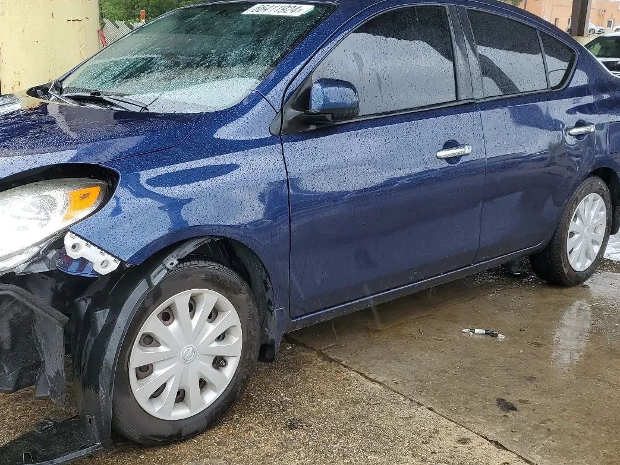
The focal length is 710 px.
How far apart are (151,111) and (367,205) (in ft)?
3.09

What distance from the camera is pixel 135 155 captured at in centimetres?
235

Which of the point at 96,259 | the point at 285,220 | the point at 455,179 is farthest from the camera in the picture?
the point at 455,179

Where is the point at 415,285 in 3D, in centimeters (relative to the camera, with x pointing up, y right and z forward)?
(-25, 49, 337)

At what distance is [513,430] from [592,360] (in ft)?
2.86

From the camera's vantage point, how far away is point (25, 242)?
6.95 feet

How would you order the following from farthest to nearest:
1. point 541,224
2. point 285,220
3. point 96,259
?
point 541,224, point 285,220, point 96,259

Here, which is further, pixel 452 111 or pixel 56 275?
pixel 452 111

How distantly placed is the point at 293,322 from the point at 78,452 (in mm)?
981

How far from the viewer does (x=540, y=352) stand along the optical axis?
3512 millimetres

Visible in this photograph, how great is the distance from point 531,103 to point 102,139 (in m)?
2.31

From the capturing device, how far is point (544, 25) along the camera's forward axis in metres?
4.05

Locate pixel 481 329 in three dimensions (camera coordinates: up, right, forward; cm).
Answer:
(-50, 88, 375)

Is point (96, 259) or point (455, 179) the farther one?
point (455, 179)

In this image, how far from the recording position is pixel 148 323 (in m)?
2.34

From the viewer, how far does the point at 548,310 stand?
4075mm

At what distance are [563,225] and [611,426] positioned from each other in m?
1.51

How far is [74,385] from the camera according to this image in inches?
90.9

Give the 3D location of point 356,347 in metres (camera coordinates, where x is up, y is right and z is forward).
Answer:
(-0.55, 0.22, 3.45)

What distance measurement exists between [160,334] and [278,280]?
537 millimetres

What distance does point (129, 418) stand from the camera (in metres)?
2.36

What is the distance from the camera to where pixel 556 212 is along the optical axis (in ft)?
13.1

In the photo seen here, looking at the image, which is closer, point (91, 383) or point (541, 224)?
point (91, 383)
